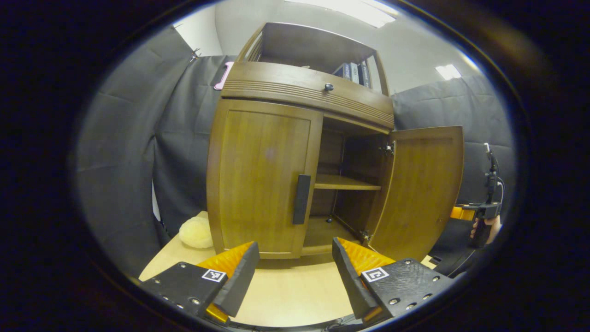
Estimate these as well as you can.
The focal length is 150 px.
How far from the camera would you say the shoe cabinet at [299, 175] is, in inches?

14.4in

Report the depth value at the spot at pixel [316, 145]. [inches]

15.5in

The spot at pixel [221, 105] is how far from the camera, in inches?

12.4in

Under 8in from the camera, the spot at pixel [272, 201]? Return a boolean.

false

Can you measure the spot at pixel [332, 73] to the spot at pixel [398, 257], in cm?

107.8cm

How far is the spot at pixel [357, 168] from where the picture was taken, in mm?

663mm

